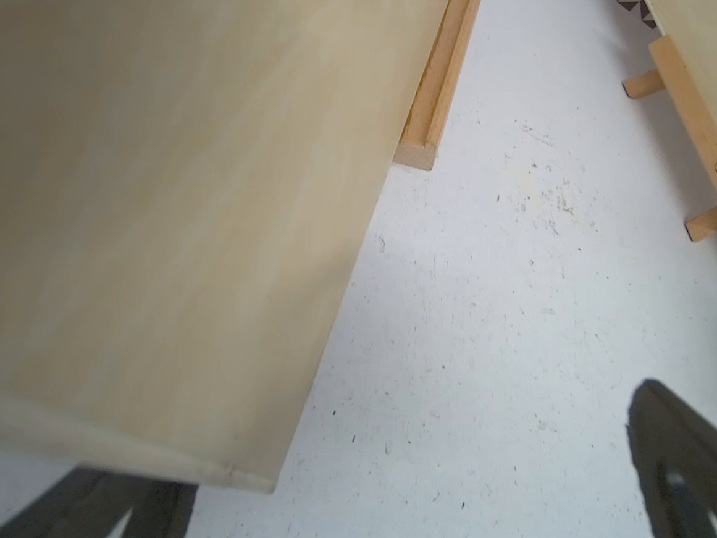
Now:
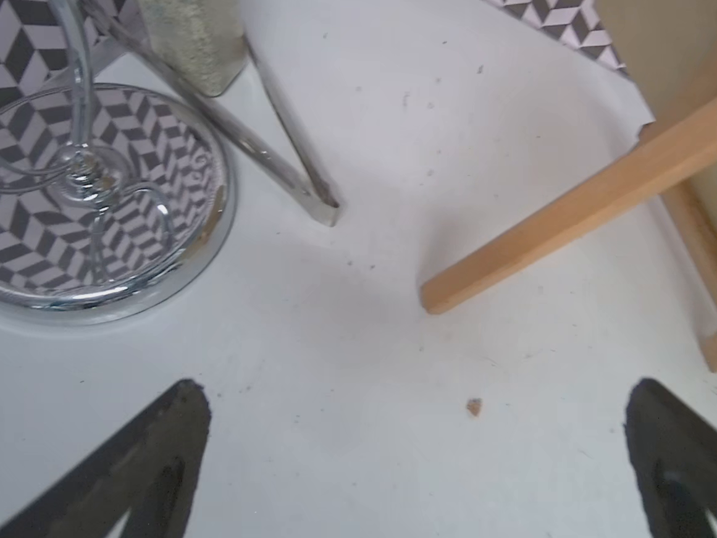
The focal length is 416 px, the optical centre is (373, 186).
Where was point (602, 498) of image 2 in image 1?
[406, 198]
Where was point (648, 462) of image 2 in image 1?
on the gripper
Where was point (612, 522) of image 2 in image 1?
[413, 214]
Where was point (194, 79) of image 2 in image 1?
out of view
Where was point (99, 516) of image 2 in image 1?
on the gripper
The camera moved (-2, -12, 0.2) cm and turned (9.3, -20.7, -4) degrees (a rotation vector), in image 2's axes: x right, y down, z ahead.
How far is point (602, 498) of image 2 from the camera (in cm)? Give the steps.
Same point in image 1: (406, 198)
Lens distortion: small, but non-square pixels can throw off triangulation
Depth by eye ≈ 25.1 cm
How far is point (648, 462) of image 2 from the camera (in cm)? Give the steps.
Same point in image 1: it moves with the camera, so can't triangulate
Depth by eye ≈ 8.5 cm
